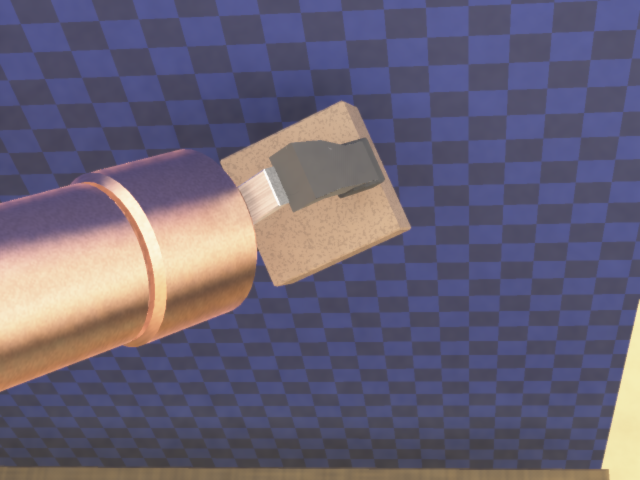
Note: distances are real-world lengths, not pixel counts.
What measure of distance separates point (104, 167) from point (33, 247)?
20.9cm

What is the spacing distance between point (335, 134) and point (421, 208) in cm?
12.1

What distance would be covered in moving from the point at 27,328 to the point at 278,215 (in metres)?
0.155

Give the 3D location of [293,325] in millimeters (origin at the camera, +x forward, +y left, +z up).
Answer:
(734, 17, -54)

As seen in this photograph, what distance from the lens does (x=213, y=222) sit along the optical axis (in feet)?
1.476

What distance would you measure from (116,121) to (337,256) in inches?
5.54

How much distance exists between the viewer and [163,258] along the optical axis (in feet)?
1.419

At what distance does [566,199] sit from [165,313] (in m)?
0.258

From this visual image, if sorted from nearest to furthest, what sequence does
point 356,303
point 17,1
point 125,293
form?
point 125,293 → point 17,1 → point 356,303

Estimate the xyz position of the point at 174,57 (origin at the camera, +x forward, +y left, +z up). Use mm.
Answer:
(537, 67, 84)

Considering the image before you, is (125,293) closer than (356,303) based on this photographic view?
Yes

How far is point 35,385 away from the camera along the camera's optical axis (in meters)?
0.822

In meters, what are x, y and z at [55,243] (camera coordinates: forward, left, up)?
(0.410, 0.093, -0.001)

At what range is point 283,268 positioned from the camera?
0.524 metres

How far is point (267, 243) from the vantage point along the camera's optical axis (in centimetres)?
52.5

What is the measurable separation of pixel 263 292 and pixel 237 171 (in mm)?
186

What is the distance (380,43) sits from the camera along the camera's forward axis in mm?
523

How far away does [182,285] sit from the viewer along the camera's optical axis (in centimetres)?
44.1

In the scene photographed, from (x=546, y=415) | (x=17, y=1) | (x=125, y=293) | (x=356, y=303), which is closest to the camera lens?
(x=125, y=293)

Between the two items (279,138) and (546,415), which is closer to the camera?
(279,138)

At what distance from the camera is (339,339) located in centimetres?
74.6

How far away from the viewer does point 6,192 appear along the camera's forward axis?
632 millimetres

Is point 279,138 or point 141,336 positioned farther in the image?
point 279,138
